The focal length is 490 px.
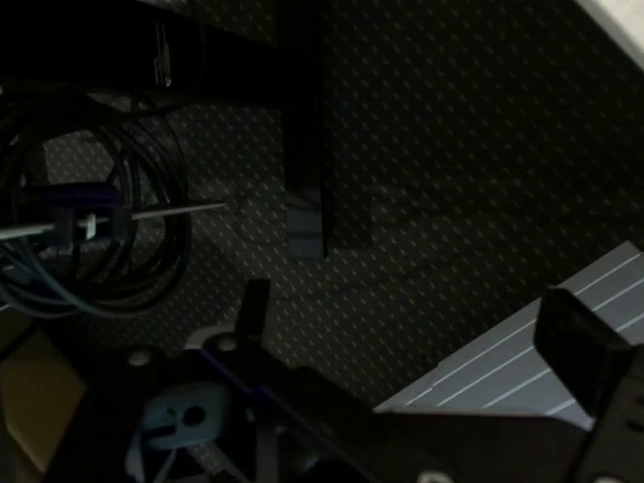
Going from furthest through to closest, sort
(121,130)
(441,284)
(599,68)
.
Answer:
1. (441,284)
2. (599,68)
3. (121,130)

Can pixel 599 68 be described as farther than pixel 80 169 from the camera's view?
No

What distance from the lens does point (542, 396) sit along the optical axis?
45.5 centimetres

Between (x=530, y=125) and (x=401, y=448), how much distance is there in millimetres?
820

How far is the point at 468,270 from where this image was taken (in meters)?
0.890

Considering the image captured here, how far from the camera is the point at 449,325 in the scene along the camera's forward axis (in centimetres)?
92.8

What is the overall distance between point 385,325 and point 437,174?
0.313 m

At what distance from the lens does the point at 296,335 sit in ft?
3.462

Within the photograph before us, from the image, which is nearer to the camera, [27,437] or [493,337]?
[493,337]

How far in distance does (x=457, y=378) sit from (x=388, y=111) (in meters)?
0.473

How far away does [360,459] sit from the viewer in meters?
0.073

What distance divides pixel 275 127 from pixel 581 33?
537mm

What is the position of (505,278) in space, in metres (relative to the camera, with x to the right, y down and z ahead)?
(0.323, 0.065, 0.868)

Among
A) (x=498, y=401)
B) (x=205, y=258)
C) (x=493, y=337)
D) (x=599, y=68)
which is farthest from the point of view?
(x=205, y=258)

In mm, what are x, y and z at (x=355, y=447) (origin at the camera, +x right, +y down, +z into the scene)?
(5, 32, 77)

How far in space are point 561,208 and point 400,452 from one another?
0.830m

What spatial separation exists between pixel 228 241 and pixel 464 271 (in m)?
0.495

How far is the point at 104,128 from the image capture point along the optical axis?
0.381 m

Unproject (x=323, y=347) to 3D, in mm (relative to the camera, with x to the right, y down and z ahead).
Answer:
(2, 225, 1038)

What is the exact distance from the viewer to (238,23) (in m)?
0.941

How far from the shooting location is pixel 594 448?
0.255 feet

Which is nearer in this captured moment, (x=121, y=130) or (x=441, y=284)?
(x=121, y=130)

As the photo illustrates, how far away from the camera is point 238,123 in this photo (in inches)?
39.05
